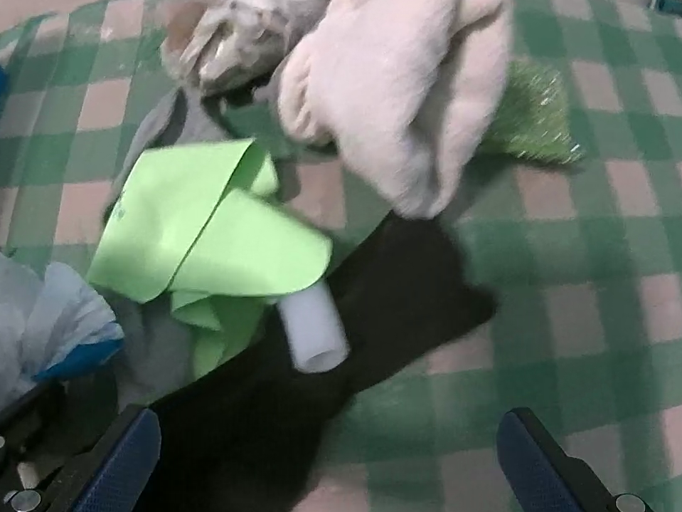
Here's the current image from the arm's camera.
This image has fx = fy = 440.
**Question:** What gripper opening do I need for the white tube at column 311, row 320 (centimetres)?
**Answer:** approximately 2.0 centimetres

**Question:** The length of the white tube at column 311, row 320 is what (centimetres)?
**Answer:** approximately 3.2 centimetres

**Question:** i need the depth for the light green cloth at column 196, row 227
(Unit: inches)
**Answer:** approximately 6.7 inches

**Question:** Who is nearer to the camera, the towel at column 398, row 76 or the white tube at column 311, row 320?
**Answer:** the towel

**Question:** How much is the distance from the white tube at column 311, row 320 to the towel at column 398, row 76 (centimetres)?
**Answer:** approximately 9.0 centimetres

